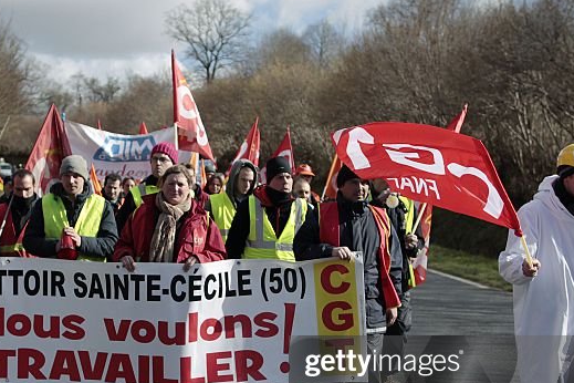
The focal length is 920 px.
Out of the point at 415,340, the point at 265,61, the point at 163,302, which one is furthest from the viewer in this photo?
the point at 265,61

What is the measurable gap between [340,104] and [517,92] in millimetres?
18907

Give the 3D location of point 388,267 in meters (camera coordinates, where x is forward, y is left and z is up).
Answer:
(6.73, -0.72, -0.55)

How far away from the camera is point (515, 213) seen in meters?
5.32

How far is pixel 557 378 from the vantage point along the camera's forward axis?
16.6 ft

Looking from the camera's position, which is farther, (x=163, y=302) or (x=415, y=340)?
(x=415, y=340)

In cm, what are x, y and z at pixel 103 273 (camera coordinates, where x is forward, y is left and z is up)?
(638, 129, -58)

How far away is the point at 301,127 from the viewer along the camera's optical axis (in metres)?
52.6

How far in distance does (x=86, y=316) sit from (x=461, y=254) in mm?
22092

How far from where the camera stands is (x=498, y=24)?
30.9 metres

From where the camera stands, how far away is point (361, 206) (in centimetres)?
655

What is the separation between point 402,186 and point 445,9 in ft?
129

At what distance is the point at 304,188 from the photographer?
8.27m

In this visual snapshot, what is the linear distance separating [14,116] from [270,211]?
172 feet

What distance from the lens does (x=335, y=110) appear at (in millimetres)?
46116

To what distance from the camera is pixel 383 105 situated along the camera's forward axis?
3966 centimetres

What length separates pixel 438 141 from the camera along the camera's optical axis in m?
5.71

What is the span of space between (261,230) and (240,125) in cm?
5096

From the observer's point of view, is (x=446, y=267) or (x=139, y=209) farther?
(x=446, y=267)

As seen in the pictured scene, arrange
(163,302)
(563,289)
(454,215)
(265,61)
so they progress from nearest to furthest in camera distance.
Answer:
(563,289) → (163,302) → (454,215) → (265,61)

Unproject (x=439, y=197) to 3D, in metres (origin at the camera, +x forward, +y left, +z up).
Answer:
(5.59, -0.89, -0.04)

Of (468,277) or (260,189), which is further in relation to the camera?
(468,277)

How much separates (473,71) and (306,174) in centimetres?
2218
